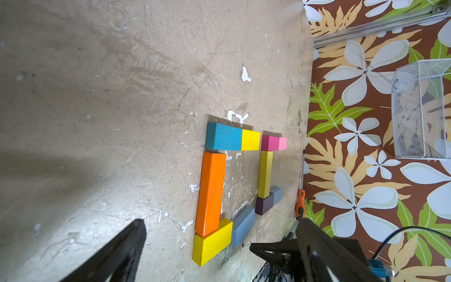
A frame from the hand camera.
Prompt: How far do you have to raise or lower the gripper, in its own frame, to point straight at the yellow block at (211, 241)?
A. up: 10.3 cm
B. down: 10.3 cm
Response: B

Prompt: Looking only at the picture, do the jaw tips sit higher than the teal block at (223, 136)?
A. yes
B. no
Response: B

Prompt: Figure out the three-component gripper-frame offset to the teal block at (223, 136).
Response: Left: 0.1 cm, up: 0.2 cm and forward: 11.3 cm.

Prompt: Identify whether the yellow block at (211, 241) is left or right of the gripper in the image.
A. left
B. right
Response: A

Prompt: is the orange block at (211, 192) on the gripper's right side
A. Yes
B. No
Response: B

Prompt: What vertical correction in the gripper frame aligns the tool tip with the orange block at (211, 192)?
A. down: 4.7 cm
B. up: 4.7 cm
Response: A

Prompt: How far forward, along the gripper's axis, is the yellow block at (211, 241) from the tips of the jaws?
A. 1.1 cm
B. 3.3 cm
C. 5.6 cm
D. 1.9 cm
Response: C

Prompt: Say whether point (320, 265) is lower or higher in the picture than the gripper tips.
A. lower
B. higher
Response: A

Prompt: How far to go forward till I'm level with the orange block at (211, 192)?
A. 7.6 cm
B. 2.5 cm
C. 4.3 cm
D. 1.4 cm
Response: A

